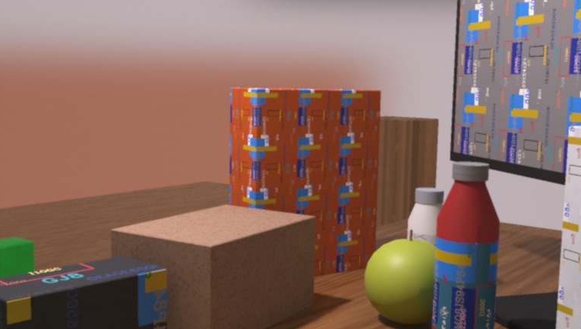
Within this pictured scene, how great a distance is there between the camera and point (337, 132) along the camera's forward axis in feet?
2.775

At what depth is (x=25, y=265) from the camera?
1816 mm

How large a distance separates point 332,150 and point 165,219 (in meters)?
0.233

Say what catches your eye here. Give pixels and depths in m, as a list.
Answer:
- box (311, 164): 0.831 m
- bottle (466, 257): 0.607 m

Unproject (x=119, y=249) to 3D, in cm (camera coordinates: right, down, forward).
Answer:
(-14.8, 7.3, 64.2)

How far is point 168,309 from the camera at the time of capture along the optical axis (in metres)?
0.618

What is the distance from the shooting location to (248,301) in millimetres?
639

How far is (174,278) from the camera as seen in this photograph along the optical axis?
61.2 centimetres

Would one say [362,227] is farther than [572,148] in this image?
Yes

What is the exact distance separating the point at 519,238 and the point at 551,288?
0.269 m

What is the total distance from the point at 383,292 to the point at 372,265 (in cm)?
3.0

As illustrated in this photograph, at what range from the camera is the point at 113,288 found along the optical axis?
56.1 cm

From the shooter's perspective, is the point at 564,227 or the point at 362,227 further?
the point at 362,227

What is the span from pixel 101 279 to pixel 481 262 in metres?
0.303

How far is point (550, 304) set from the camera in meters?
0.725

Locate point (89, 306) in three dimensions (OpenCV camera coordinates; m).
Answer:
(-0.148, 0.105, 0.547)

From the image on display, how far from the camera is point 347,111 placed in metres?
0.849
